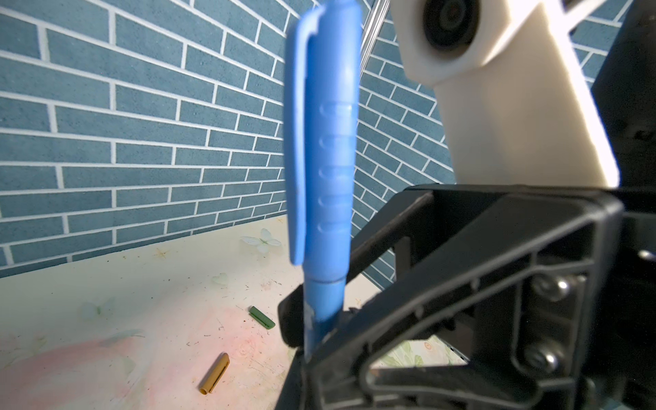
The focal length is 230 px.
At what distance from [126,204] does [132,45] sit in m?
0.244

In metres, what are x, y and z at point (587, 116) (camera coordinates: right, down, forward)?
(0.085, -0.032, 0.073)

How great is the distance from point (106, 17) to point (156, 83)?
0.270 feet

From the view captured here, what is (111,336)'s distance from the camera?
344 mm

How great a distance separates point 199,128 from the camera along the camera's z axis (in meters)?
0.450

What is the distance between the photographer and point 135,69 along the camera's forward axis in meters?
0.336

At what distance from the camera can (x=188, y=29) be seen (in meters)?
0.356

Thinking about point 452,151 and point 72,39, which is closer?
point 452,151

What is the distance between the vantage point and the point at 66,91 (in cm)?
29.8

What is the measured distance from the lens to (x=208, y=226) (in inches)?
23.88

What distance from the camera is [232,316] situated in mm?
446

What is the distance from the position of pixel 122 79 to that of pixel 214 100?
140mm

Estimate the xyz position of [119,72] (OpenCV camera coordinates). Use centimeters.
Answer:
(-28.2, -20.1, 32.5)

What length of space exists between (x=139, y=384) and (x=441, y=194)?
0.427 m

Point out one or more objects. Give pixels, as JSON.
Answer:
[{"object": "upright blue pen", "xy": [325, 301]}]

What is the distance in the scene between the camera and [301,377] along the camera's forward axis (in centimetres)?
7.3

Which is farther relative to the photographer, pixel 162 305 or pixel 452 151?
pixel 162 305

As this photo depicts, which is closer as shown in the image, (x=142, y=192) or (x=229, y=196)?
(x=142, y=192)
